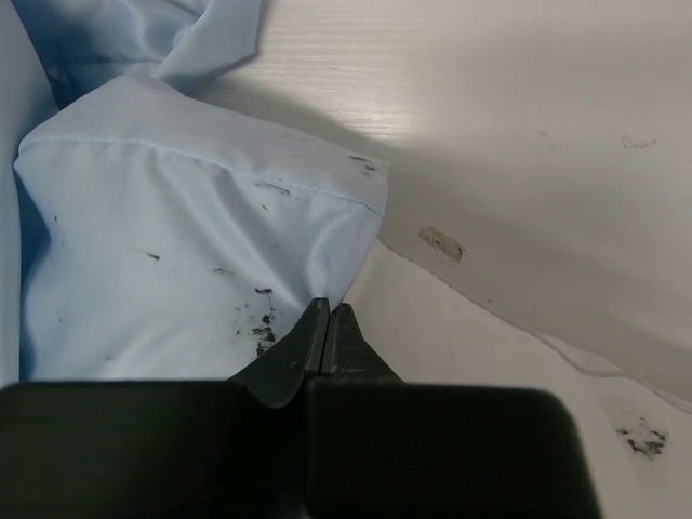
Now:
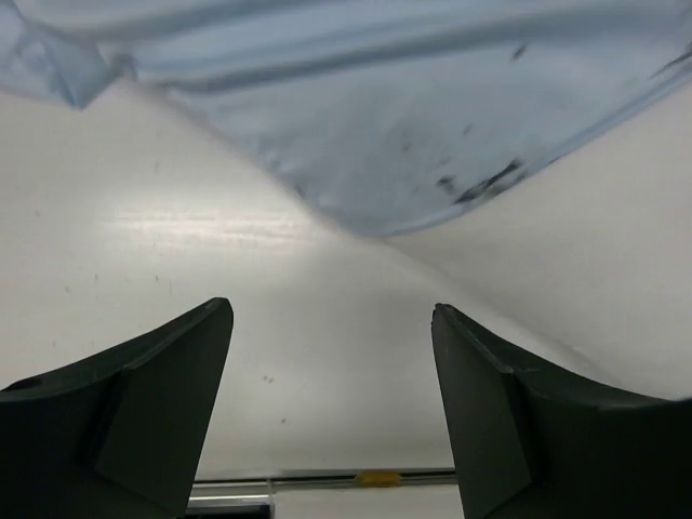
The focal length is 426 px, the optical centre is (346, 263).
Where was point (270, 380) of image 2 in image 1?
out of view
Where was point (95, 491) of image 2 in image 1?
on the gripper
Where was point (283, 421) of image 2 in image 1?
out of view
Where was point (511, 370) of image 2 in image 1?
on the gripper
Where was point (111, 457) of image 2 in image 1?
on the gripper
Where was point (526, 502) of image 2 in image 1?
on the gripper
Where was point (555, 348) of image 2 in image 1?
out of view
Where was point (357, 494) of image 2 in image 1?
out of view
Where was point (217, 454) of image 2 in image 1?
out of view
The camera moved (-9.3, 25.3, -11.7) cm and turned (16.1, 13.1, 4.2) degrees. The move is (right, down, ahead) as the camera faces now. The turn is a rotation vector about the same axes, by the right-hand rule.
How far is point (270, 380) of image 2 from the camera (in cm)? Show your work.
In image 1: out of view, so can't triangulate
Estimated depth: about 37.8 cm
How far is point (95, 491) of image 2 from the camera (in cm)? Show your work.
In image 1: it moves with the camera, so can't triangulate
Estimated depth: about 7.3 cm
